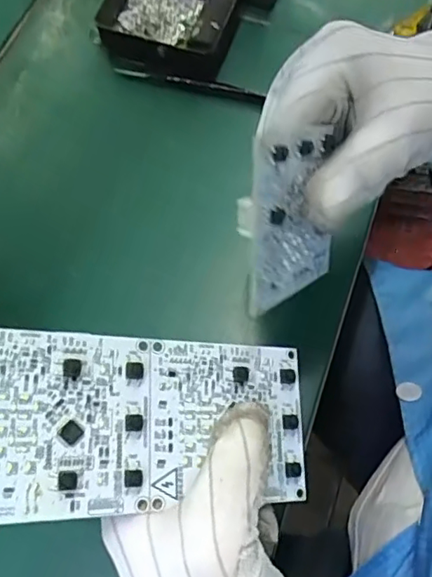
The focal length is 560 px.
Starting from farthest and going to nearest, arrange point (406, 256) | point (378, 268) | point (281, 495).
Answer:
point (406, 256) > point (378, 268) > point (281, 495)

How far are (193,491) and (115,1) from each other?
15.34 inches

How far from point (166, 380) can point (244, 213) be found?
7.3 cm

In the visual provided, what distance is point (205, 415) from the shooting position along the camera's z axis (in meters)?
0.228

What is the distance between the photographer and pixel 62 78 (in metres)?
0.436

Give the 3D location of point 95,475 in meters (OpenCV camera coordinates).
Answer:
(-0.044, 0.068, 0.204)

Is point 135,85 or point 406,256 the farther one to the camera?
point 406,256

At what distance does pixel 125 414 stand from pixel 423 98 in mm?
178

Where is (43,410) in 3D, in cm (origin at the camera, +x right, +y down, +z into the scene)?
(-6.2, 4.4, 20.3)

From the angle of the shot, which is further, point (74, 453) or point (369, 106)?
point (369, 106)

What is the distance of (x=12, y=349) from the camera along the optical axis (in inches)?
8.05

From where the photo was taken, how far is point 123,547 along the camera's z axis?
0.205 m

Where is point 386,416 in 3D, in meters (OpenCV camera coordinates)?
(0.166, 0.125, 0.534)

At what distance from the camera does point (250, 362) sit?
0.803 feet

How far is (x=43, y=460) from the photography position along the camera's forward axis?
0.198 metres

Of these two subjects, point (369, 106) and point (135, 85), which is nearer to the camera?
point (369, 106)

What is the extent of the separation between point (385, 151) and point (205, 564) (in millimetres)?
172

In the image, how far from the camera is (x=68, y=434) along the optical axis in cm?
20.4

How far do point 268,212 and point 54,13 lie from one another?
1.108 feet

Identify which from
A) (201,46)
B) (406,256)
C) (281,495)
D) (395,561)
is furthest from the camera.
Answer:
(406,256)

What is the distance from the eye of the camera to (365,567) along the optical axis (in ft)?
1.208

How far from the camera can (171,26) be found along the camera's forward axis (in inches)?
17.28
